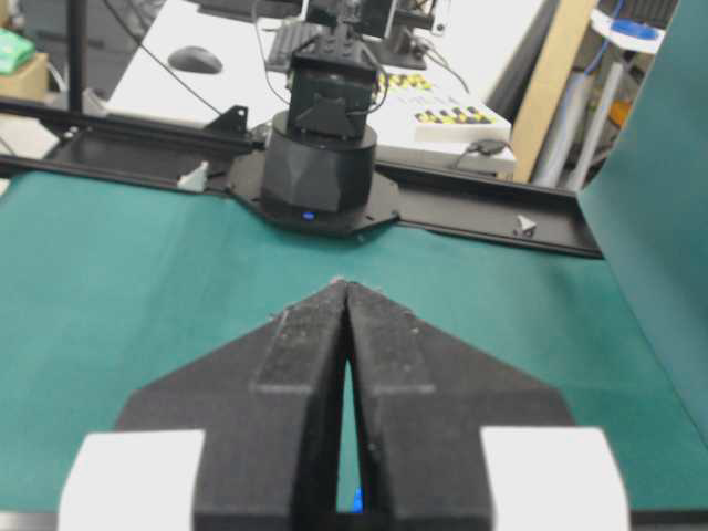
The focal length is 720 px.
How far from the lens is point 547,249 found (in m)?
0.85

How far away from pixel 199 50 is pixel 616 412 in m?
0.94

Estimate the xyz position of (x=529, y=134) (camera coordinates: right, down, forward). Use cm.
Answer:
(61.4, -48.3, 245.4)

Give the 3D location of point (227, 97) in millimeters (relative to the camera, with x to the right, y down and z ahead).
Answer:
(-190, -277, 1117)

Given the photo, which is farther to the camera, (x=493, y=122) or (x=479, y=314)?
(x=493, y=122)

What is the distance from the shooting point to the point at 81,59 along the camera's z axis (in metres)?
0.92

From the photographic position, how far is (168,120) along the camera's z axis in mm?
1004

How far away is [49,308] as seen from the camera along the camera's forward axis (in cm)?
59.6

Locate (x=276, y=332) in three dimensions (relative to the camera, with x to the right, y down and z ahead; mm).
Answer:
(-12, 9, 116)

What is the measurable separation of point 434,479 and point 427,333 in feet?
0.14

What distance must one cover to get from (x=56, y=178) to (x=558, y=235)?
0.60 meters

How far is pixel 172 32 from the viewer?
1387mm

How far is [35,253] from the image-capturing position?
2.173 feet

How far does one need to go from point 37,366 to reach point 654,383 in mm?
525

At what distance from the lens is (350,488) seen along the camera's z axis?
480 mm

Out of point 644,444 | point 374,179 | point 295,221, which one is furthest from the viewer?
point 374,179

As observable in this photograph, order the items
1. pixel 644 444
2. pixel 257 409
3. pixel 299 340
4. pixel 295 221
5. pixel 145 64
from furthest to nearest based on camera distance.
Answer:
1. pixel 145 64
2. pixel 295 221
3. pixel 644 444
4. pixel 299 340
5. pixel 257 409

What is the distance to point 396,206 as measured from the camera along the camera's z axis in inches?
33.56

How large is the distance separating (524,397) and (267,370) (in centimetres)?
3.4

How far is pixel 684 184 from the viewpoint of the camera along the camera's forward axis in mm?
641

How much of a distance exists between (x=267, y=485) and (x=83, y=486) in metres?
0.02

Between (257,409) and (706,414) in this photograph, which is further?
(706,414)

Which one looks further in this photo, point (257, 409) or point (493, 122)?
point (493, 122)
